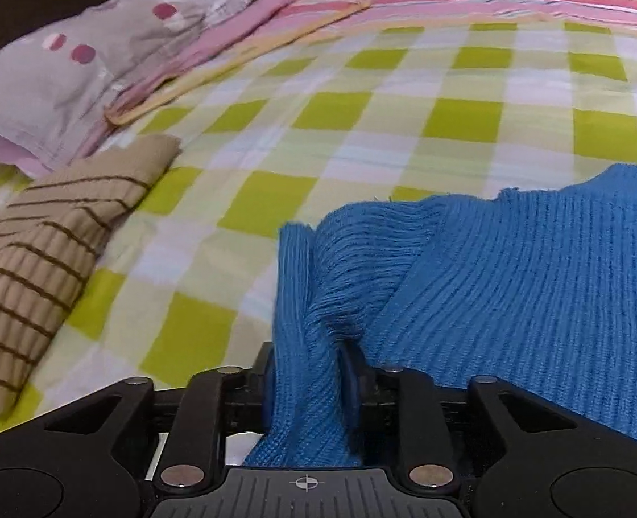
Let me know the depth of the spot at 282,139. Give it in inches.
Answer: It's about 13.2 inches away.
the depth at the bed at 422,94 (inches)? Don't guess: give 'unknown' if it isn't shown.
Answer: About 12.9 inches from the camera.
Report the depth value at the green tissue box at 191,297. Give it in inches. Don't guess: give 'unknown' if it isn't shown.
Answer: unknown
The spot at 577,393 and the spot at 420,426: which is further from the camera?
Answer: I'd go with the spot at 577,393.
